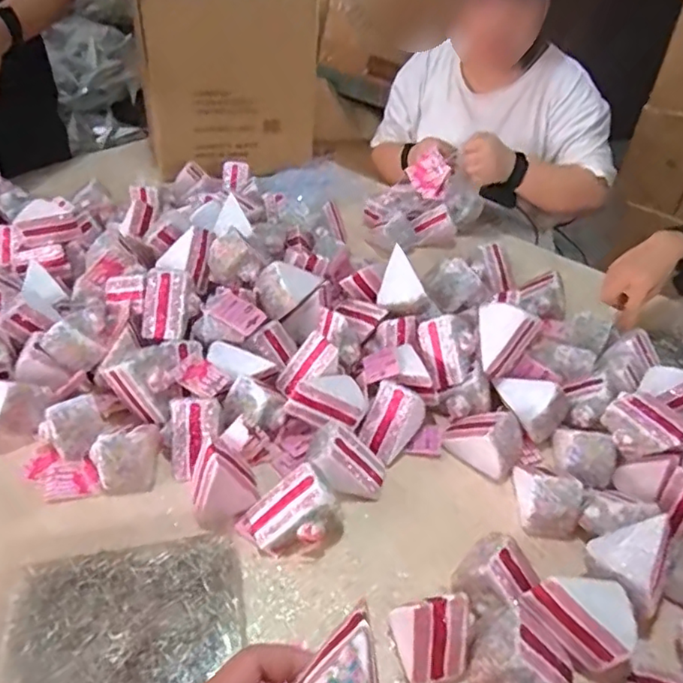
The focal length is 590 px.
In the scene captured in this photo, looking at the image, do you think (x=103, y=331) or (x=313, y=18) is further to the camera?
(x=313, y=18)

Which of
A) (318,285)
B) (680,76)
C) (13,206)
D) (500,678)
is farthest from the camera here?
(680,76)

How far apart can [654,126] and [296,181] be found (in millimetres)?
1868

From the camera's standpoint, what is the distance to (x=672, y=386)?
75.7cm

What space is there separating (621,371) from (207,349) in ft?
1.784

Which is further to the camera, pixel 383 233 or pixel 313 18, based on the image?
pixel 313 18

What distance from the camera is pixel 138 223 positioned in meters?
0.896

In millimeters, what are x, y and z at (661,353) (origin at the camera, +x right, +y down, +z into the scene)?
(515, 20, 948)

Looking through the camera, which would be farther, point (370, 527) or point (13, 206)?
point (13, 206)

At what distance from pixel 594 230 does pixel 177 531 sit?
2.460 m

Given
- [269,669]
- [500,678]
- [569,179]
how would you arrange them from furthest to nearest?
[569,179]
[500,678]
[269,669]

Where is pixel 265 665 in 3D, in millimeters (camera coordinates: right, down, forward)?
(-38, 161, 294)

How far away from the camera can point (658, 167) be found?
240.3 centimetres

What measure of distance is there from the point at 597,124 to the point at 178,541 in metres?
1.124

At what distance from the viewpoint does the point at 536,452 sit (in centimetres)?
73.5

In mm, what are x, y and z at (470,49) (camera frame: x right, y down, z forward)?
(275, -621, 1254)

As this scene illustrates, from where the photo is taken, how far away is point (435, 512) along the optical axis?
0.664 m

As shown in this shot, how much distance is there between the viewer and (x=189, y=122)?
1269 millimetres

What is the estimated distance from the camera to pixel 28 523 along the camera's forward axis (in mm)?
617

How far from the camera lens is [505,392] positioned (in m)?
0.757

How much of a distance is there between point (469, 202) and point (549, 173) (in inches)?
7.91

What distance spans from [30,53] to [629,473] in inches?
47.64

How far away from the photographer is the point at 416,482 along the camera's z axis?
69.4cm
